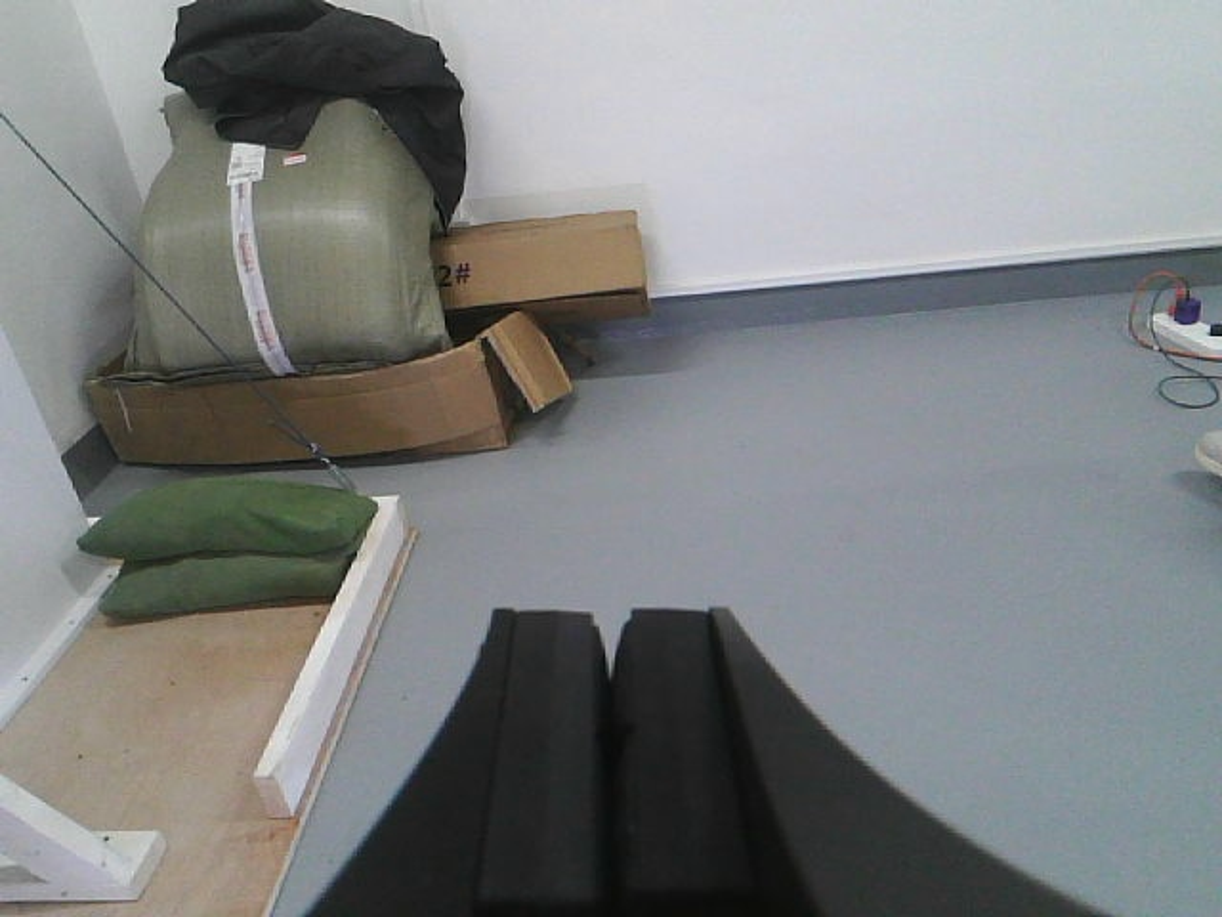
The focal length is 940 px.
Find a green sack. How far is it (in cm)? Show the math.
Position in the image: (201, 514)
Edge pixels: (99, 520), (374, 513)
Size in the image = √((374 - 99)² + (520 - 513)²) = 275 px
True size ≈ 45.1 cm
Depth = focal length × true size / size in the image = 940 × 45.1 / 275 = 154.2 cm
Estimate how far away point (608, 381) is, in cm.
231.1
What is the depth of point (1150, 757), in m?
1.18
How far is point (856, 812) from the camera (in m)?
0.09
